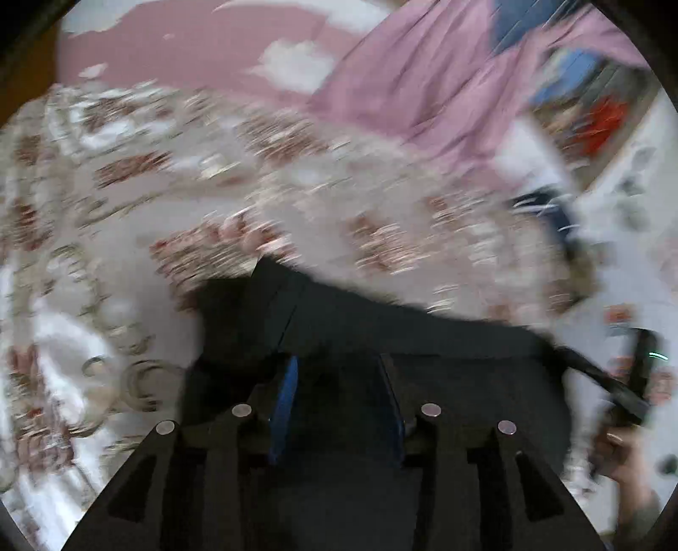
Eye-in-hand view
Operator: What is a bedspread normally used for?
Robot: Covering a bed
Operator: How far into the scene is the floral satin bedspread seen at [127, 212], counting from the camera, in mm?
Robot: Roughly 198mm
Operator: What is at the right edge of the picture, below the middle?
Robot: It is a hand holding a dark device that has a small green light.
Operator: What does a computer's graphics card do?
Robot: It produces the images that are shown on the screen.
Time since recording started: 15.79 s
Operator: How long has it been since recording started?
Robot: 15.79 s
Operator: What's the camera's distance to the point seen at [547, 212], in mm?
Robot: Roughly 894mm
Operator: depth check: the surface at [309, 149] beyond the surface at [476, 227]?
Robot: No
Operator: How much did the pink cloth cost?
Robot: Can't tell from the photo
